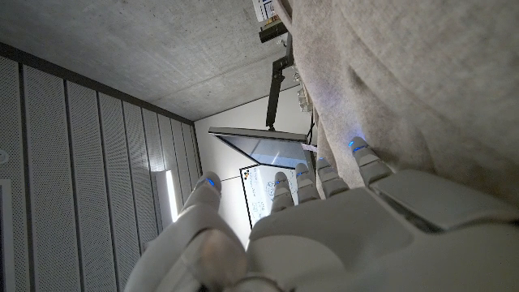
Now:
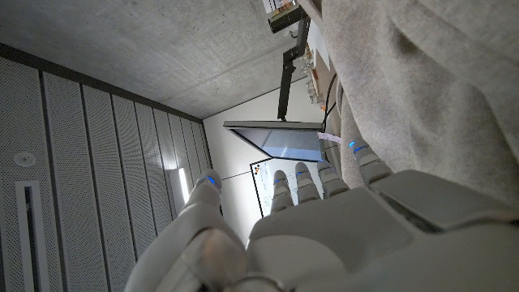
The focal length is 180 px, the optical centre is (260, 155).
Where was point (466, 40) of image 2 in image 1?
[398, 86]
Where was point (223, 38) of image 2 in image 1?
[216, 42]
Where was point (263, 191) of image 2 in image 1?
[252, 197]
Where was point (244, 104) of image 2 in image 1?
[236, 108]
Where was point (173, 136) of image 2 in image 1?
[161, 137]
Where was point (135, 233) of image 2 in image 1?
[116, 237]
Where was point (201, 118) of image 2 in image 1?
[192, 120]
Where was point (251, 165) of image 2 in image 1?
[241, 169]
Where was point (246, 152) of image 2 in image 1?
[236, 157]
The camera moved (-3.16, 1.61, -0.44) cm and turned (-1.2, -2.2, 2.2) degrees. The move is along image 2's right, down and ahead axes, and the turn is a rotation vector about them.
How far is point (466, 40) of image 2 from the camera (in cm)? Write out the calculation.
Same point in image 1: (398, 86)
Lens distortion: small, but non-square pixels can throw off triangulation
Depth ≈ 8.7 cm
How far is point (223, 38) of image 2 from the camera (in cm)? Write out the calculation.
Same point in image 1: (216, 42)
Lens distortion: small, but non-square pixels can throw off triangulation
Depth ≈ 137.8 cm
